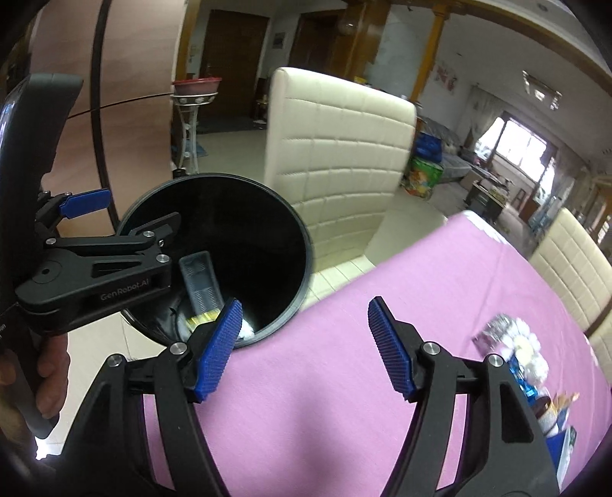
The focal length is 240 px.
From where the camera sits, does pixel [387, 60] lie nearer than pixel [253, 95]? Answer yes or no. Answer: yes
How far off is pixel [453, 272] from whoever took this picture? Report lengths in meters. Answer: 0.306 m.
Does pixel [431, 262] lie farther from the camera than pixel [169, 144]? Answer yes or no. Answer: no
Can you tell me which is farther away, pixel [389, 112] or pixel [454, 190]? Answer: Pixel [454, 190].
